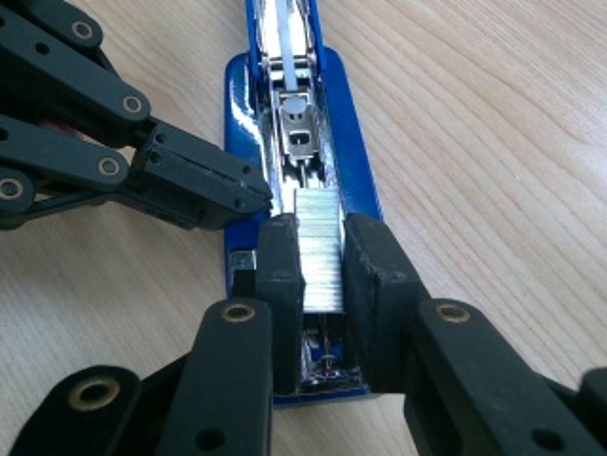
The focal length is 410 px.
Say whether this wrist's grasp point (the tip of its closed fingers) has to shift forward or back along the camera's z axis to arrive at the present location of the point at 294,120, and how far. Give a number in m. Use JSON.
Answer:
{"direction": "forward", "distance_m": 0.021}

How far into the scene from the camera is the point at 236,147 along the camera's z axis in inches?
6.01

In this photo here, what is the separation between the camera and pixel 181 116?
6.63 inches

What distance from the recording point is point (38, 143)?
92 mm

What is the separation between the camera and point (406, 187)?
16.2 cm

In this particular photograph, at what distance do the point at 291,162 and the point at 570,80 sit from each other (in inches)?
5.42

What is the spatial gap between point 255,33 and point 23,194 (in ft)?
0.307

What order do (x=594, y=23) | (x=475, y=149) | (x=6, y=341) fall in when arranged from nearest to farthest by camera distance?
(x=6, y=341), (x=475, y=149), (x=594, y=23)

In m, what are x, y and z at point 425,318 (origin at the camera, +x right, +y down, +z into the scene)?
(0.020, 0.015, 0.067)

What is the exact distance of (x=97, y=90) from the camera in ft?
0.344

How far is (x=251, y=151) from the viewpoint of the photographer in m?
0.151

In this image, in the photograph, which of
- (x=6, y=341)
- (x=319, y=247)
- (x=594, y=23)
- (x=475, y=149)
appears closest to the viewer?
(x=319, y=247)

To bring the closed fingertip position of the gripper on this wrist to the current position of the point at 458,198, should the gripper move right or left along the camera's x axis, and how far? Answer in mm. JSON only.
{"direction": "right", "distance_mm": 55}

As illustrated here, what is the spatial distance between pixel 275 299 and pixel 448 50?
0.161 metres

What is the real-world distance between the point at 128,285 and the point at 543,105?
18.2cm

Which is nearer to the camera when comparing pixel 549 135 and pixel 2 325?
pixel 2 325

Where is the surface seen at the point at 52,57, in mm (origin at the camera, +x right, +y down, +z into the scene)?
(-63, -42, 100)

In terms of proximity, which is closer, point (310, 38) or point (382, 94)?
point (310, 38)

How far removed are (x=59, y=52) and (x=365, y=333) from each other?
0.100 meters

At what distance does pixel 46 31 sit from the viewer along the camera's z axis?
104mm

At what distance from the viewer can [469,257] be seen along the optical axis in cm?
15.4

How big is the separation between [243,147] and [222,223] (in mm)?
35

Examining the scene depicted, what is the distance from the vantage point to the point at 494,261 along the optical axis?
0.154 meters

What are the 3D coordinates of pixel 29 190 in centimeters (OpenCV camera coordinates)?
(-6.2, -0.8, 9.0)

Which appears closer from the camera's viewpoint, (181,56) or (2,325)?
(2,325)

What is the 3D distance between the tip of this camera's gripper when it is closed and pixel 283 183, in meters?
0.028

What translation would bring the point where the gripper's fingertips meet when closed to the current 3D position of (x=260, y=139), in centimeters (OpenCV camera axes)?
(-1.9, -3.7, 2.9)
